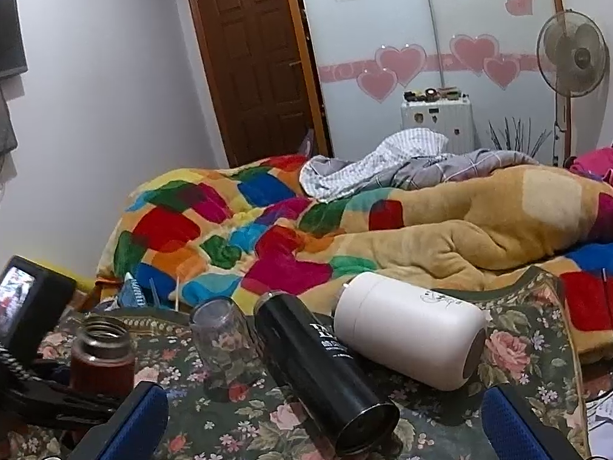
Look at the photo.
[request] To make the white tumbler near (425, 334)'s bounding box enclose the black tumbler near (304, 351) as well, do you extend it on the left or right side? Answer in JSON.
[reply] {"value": "left"}
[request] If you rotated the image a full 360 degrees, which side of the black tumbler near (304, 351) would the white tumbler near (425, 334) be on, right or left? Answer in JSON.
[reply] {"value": "right"}
